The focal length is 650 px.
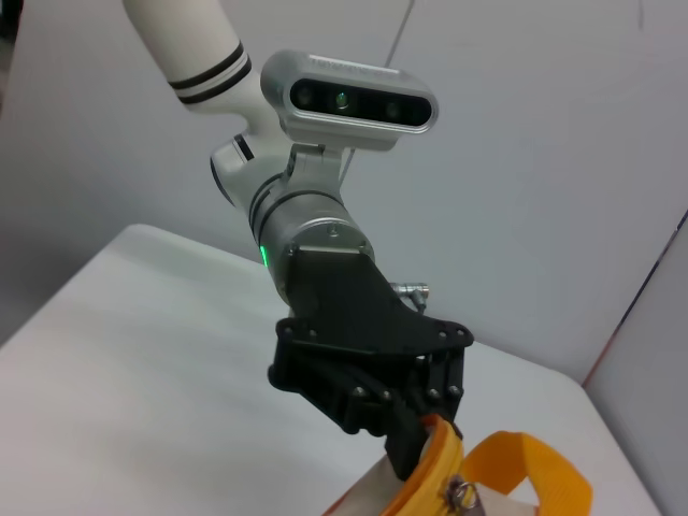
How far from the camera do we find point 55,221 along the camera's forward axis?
32.12 inches

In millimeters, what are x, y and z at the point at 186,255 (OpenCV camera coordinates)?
(-187, -5, 740)

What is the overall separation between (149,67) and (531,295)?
548 millimetres

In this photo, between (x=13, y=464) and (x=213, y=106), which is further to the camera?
(x=213, y=106)

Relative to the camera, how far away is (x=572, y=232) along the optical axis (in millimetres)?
828

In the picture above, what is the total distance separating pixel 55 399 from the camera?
45.2 centimetres

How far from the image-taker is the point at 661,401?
2.407 ft

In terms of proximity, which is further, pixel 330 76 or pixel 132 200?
pixel 132 200

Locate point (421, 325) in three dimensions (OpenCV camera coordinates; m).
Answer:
(0.031, 0.029, 0.289)

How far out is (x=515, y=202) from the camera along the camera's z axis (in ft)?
2.673

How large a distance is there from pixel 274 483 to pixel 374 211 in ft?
1.404

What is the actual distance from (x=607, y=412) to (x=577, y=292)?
15.3cm

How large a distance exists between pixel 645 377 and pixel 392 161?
394 millimetres

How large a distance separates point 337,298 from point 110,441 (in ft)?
0.769

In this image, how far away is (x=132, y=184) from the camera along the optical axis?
31.31 inches

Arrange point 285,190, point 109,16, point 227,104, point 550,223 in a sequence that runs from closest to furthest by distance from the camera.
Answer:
point 285,190 < point 227,104 < point 109,16 < point 550,223

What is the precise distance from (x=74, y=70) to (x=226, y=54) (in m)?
0.371

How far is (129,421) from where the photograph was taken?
462 mm

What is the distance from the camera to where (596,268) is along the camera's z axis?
0.844 m

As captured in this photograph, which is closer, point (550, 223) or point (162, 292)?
point (162, 292)

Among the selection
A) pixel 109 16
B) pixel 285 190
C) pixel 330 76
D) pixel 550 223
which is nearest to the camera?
pixel 330 76

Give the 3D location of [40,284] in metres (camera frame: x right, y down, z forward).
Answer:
(-0.402, 0.032, 0.849)

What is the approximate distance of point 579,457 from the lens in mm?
675
